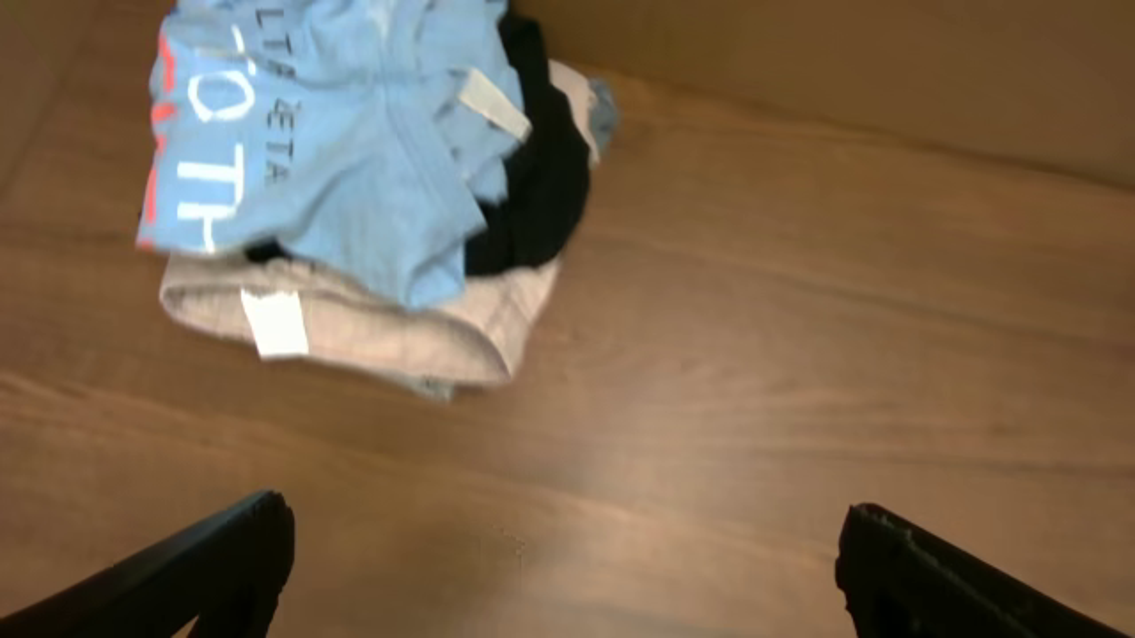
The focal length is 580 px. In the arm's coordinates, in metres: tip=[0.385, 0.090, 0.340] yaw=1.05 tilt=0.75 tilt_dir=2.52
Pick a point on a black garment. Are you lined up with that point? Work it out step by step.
Black garment: pixel (534, 220)
Going straight down, the gripper lands at: (523, 498)
Offset right in the image ≈ 0.000 m
Offset up in the image ≈ 0.174 m
Image right, in the arm's axes = (cos(yaw), sin(yaw)) = (cos(1.05), sin(1.05)) = (0.498, 0.867)
Image up, in the arm's axes = (-sin(yaw), cos(yaw)) = (-0.867, 0.498)
Move = offset right × image right + offset up × image up = 0.000 × (0.498, 0.867) + 0.174 × (-0.867, 0.498) = (-0.151, 0.087) m
New position = tip + move = (0.385, 0.090) + (-0.151, 0.087) = (0.234, 0.177) m
Distance to move = √((-0.151)² + 0.087²) = 0.174 m
Lined up (within 0.02 m)? 0.174 ≥ 0.02, so no
